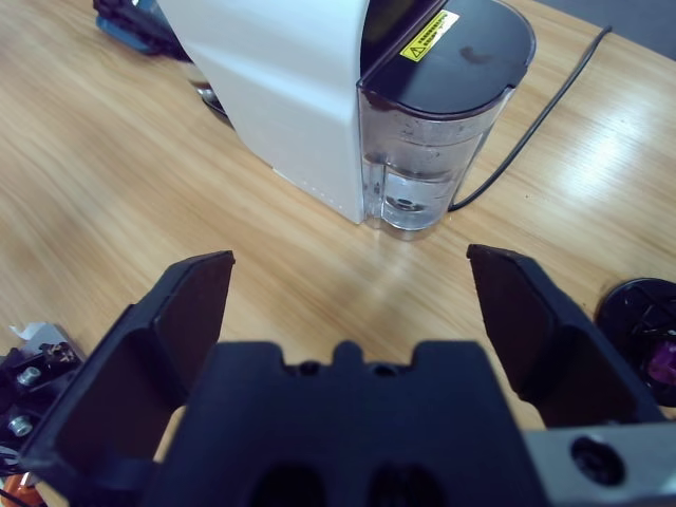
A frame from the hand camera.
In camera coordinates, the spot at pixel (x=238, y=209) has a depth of 0.348 metres.
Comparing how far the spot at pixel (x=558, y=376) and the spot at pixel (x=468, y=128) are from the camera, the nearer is the spot at pixel (x=558, y=376).
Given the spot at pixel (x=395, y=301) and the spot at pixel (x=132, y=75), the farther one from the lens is the spot at pixel (x=132, y=75).
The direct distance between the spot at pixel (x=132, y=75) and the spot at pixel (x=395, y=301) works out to 0.481 metres.
